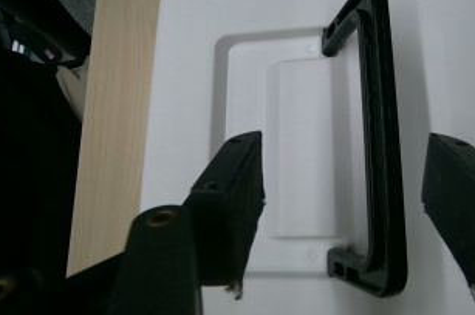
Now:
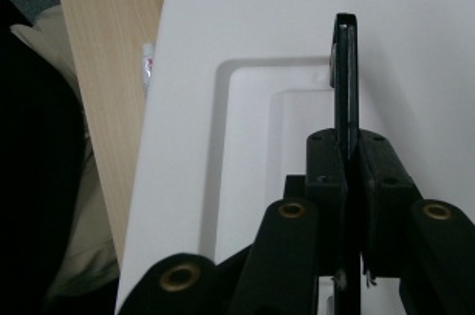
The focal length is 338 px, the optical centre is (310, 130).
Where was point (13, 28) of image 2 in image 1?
[58, 73]
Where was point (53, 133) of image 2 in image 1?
[52, 218]
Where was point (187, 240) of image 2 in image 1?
out of view
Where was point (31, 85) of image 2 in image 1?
[45, 157]
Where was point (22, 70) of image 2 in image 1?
[42, 135]
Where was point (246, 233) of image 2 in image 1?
out of view
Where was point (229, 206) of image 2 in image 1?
out of view
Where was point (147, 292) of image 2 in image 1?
on the gripper
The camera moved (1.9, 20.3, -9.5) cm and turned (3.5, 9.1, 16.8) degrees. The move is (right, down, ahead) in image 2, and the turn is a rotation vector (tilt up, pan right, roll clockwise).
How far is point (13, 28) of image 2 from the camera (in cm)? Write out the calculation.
In image 1: (58, 73)
Lens distortion: small
Corrected for the turn = (58, 73) rotated by (-3.5, -9.1, -16.8) degrees = (-40, 182)
Parallax in y = 182 - 28 = 154 px
Pixels from centre = 182 - 130 = 52 px
Depth = (focal length · move down - pixels from centre · move ahead) / parallax = (338 · 20.3 - 52 · (-9.5)) / 154 = (6861.4 - (-494)) / 154 = 7355.4 / 154 = 47.8 cm
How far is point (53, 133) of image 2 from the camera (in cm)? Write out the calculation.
In image 1: (52, 218)
Lens distortion: small
Corrected for the turn = (52, 218) rotated by (-3.5, -9.1, -16.8) degrees = (-5, 348)
Parallax in y = 348 - 133 = 215 px
Pixels from centre = 348 - 130 = 218 px
Depth = (focal length · move down - pixels from centre · move ahead) / parallax = (338 · 20.3 - 218 · (-9.5)) / 215 = (6861.4 - (-2071)) / 215 = 8932.4 / 215 = 41.5 cm
